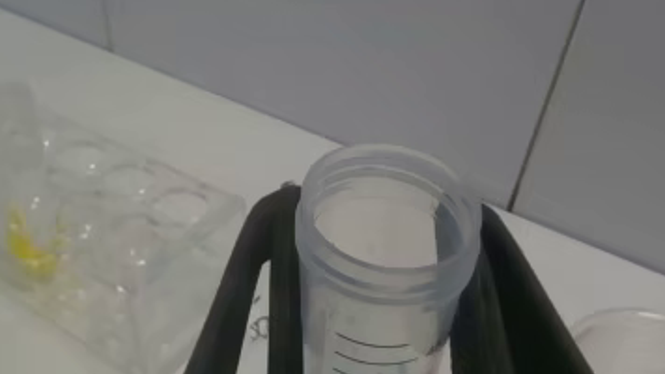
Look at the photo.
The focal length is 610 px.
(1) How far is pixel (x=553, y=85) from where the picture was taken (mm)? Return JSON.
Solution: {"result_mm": 389}
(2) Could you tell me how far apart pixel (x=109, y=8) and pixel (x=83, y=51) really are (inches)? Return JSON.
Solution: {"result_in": 2.2}
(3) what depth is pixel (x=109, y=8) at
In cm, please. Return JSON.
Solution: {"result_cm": 56.1}
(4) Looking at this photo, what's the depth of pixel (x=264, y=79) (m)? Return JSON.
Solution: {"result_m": 0.505}
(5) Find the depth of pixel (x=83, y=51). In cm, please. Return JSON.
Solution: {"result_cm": 58.9}
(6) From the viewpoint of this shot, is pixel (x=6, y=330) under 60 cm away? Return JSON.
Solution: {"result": true}
